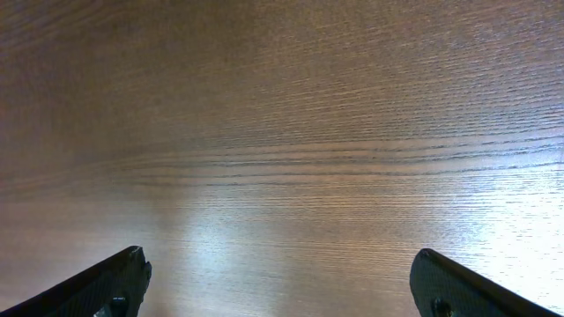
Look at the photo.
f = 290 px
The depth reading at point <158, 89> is 26.2cm.
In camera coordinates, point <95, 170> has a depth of 33.2cm.
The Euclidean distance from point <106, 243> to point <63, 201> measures 7.8cm.
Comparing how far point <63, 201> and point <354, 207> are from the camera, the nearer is point <354, 207>.
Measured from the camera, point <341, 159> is 23.1cm away.
